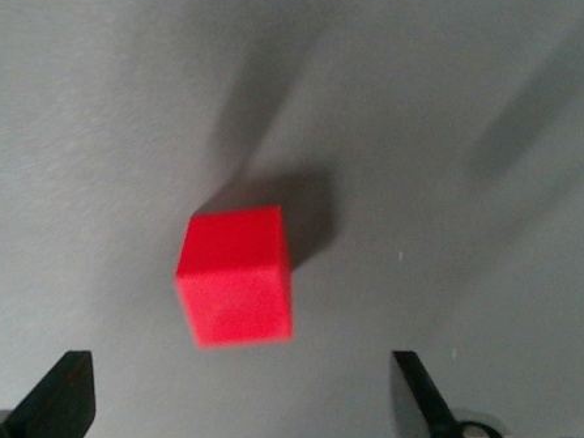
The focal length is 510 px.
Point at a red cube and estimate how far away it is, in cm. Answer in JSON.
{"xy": [235, 275], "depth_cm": 16.2}
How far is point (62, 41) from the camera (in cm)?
16.1
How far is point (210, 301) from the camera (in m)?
0.168
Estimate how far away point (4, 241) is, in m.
0.207
